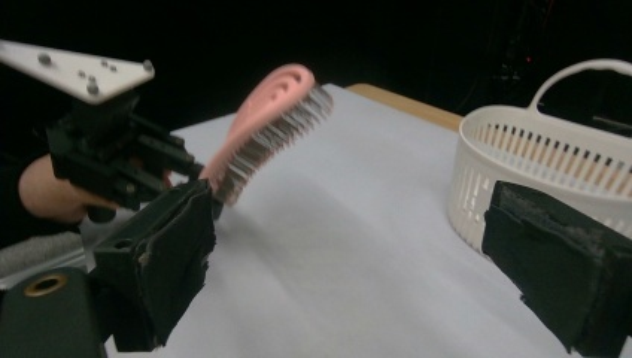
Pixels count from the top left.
Input: what depth is the point at 455,129 at
Output: 54.7 centimetres
Input: What is the distance between the camera and the point at 509,78?
Output: 172.2 centimetres
Input: What's the length of the vector from the point at 339,248 to the basket at 537,163?
Output: 21.7 centimetres
